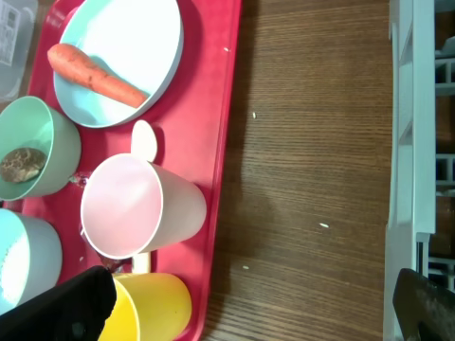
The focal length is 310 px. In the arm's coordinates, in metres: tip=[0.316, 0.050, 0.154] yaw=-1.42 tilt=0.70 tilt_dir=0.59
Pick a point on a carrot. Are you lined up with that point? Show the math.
Carrot: at (74, 65)
Going straight down, the gripper lands at: (320, 251)
Offset right in the picture ~ -0.259 m
Offset up in the picture ~ 0.196 m
Picture right, in the arm's axes = (cos(yaw), sin(yaw)) = (cos(-1.42), sin(-1.42)) = (0.150, -0.989)
Picture up, in the arm's axes = (-sin(yaw), cos(yaw)) = (0.989, 0.150)
Move = offset right * picture right + offset up * picture up = -0.259 * (0.150, -0.989) + 0.196 * (0.989, 0.150) = (0.155, 0.286) m
Goal = tip + move = (0.316, 0.050) + (0.155, 0.286) = (0.471, 0.336) m
Length of the move = sqrt(0.155**2 + 0.286**2) = 0.325 m
Lined up (within 0.02 m)? 0.325 >= 0.02, so no
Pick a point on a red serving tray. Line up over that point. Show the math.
Red serving tray: at (188, 116)
Going straight down, the gripper lands at: (320, 251)
Offset right in the picture ~ -0.128 m
Offset up in the picture ~ 0.130 m
Picture right, in the arm's axes = (cos(yaw), sin(yaw)) = (cos(-1.42), sin(-1.42)) = (0.150, -0.989)
Picture up, in the arm's axes = (-sin(yaw), cos(yaw)) = (0.989, 0.150)
Move = offset right * picture right + offset up * picture up = -0.128 * (0.150, -0.989) + 0.130 * (0.989, 0.150) = (0.109, 0.146) m
Goal = tip + move = (0.316, 0.050) + (0.109, 0.146) = (0.425, 0.196) m
Length of the move = sqrt(0.109**2 + 0.146**2) = 0.182 m
Lined up before moving (within 0.02 m)? 0.182 >= 0.02, so no
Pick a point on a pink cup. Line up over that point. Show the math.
Pink cup: at (143, 205)
Going straight down, the gripper lands at: (320, 251)
Offset right in the picture ~ -0.154 m
Offset up in the picture ~ 0.039 m
Picture right, in the arm's axes = (cos(yaw), sin(yaw)) = (cos(-1.42), sin(-1.42)) = (0.150, -0.989)
Picture up, in the arm's axes = (-sin(yaw), cos(yaw)) = (0.989, 0.150)
Move = offset right * picture right + offset up * picture up = -0.154 * (0.150, -0.989) + 0.039 * (0.989, 0.150) = (0.015, 0.158) m
Goal = tip + move = (0.316, 0.050) + (0.015, 0.158) = (0.331, 0.208) m
Length of the move = sqrt(0.015**2 + 0.158**2) = 0.159 m
Lined up before moving (within 0.02 m)? 0.159 >= 0.02, so no
